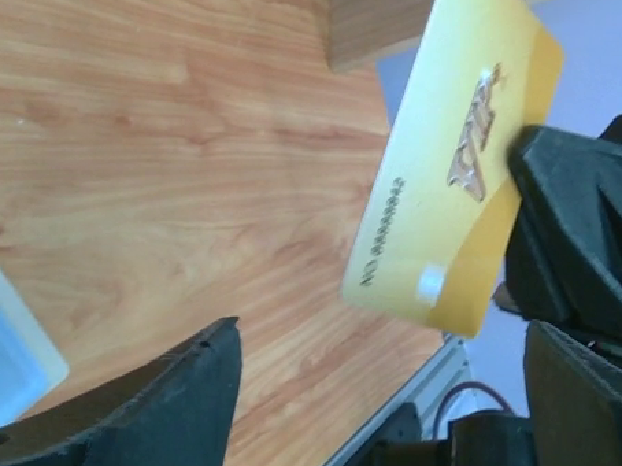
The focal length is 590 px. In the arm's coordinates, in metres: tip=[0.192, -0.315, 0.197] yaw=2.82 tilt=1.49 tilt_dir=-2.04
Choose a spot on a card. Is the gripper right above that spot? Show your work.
Card: at (451, 188)
Spot straight below the gripper: (380, 331)
Offset right in the picture ≈ -0.014 m (as if seen from straight overhead; perspective puts the point's pixel right of the landing spot)
Offset up in the picture ≈ 0.026 m
Picture right, in the arm's axes = (cos(yaw), sin(yaw)) = (cos(2.82), sin(2.82)) = (-0.949, 0.316)
Picture up, in the arm's axes = (-sin(yaw), cos(yaw)) = (-0.316, -0.949)
Move = offset right × picture right + offset up × picture up = -0.014 × (-0.949, 0.316) + 0.026 × (-0.316, -0.949) = (0.005, -0.029) m
Goal = tip + move = (0.192, -0.315) + (0.005, -0.029) = (0.197, -0.344) m
Length of the move = √(0.005² + (-0.029)²) = 0.029 m
Lined up (within 0.02 m)? 0.029 ≥ 0.02, so no
